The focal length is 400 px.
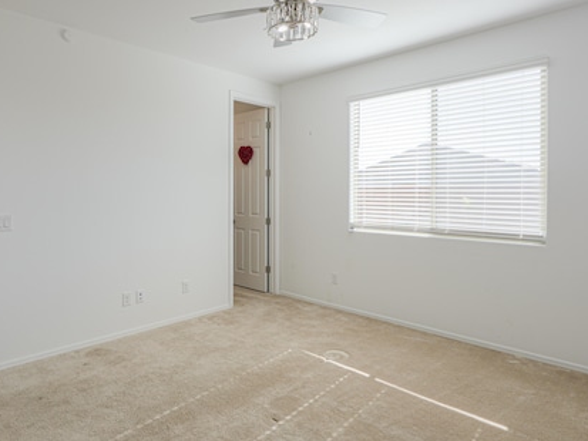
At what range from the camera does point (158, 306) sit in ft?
13.4

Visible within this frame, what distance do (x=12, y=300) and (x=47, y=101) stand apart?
1632 mm

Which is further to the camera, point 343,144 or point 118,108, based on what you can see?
point 343,144

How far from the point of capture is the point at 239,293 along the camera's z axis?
544 cm

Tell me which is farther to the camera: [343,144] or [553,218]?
[343,144]

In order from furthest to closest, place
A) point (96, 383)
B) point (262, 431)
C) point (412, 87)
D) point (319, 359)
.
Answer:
point (412, 87) > point (319, 359) > point (96, 383) > point (262, 431)

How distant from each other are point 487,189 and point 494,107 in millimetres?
730

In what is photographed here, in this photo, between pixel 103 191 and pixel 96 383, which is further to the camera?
pixel 103 191

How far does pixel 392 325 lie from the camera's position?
14.0ft

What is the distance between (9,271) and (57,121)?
127 cm

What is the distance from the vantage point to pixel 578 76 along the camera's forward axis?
310 cm

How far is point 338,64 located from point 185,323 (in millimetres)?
3257

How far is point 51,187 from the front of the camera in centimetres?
327

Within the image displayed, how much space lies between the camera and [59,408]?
2.52 m

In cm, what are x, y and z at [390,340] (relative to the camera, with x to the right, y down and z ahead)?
(89, 110, 381)

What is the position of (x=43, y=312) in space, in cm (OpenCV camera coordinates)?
(-208, 76, 326)

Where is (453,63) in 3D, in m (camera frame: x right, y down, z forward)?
(1.49, -1.48, 3.74)

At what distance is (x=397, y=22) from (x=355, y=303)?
293 cm

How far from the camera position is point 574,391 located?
2.91 metres

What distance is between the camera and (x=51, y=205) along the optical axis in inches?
129

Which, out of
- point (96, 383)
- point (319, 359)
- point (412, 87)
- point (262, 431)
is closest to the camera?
point (262, 431)

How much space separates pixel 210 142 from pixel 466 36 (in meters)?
2.78

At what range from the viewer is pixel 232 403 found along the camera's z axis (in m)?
2.65
